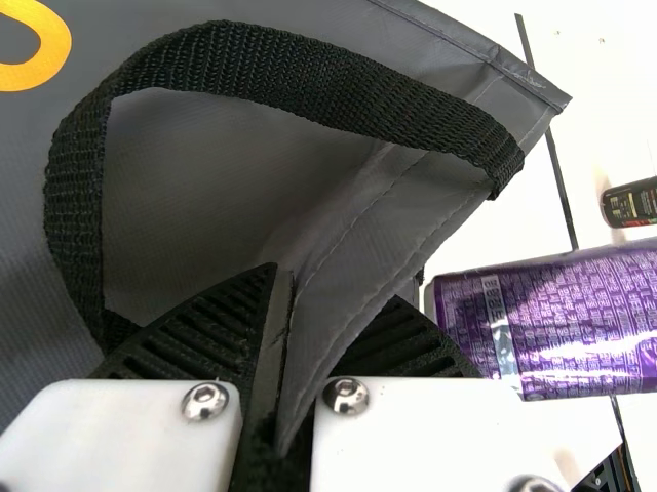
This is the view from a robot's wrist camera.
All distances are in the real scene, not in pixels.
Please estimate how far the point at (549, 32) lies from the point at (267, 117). The distance from the point at (549, 32) to the point at (267, 117) is 555 millimeters.
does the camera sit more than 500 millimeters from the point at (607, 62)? yes
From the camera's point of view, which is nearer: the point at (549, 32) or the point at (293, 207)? In the comparison between the point at (549, 32) and the point at (293, 207), the closer to the camera is the point at (293, 207).
